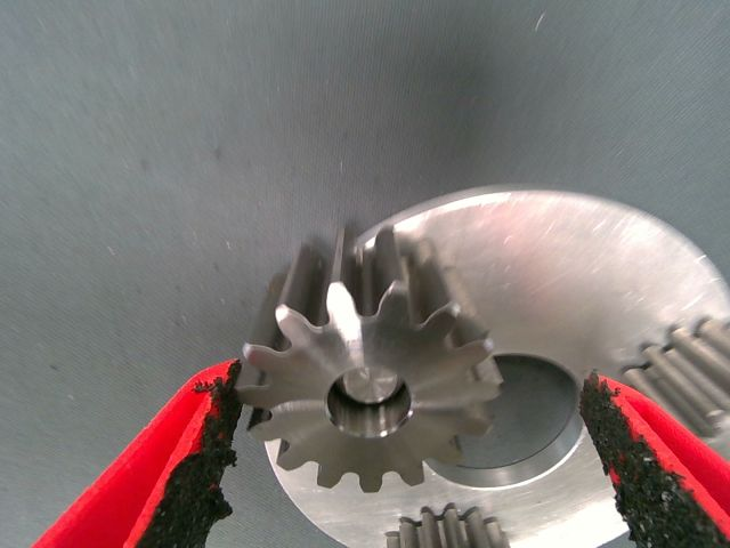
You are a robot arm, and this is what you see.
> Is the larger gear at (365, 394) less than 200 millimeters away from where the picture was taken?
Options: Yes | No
Yes
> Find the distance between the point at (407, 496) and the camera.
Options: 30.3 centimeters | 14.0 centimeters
14.0 centimeters
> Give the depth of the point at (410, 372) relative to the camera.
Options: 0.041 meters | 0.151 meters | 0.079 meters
0.079 meters
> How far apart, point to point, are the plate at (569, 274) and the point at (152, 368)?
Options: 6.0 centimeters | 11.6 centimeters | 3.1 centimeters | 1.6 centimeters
11.6 centimeters
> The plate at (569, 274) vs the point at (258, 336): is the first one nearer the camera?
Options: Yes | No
No
